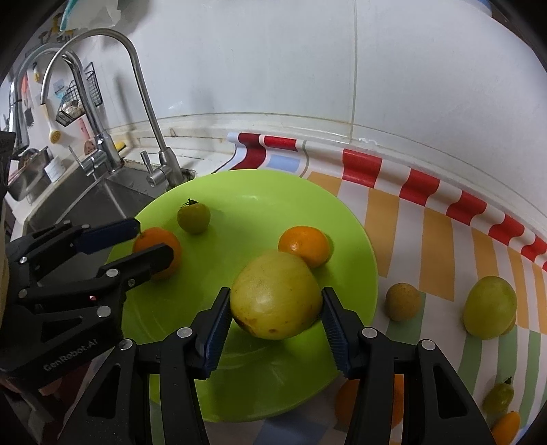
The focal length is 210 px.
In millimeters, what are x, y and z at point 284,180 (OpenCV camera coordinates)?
(8, -54, 202)

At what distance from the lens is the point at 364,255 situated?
139 millimetres

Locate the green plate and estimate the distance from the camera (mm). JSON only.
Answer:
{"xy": [239, 192], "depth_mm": 202}

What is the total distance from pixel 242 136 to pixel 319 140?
99 millimetres

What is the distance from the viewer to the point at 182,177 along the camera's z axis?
271mm

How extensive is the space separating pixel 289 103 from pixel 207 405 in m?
0.283

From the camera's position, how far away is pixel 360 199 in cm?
20.2

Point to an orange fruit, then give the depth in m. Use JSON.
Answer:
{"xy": [345, 399], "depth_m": 0.076}

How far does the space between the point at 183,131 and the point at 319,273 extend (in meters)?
0.321

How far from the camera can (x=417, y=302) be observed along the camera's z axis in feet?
0.358

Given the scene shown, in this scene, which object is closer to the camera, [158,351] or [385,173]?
[158,351]

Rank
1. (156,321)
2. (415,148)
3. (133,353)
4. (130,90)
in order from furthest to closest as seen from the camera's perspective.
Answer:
1. (130,90)
2. (415,148)
3. (156,321)
4. (133,353)

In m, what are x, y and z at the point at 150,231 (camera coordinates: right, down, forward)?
(-0.092, -0.003, 0.134)

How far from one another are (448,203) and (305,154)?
173 mm

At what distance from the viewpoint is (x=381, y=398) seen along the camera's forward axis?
0.041 meters

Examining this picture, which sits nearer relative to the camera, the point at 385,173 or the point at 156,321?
the point at 156,321

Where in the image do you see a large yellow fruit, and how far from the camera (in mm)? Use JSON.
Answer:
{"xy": [276, 294], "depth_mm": 94}

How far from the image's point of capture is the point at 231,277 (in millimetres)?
150

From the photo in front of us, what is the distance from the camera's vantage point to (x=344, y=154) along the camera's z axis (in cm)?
19.9

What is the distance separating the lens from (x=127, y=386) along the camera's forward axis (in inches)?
1.57
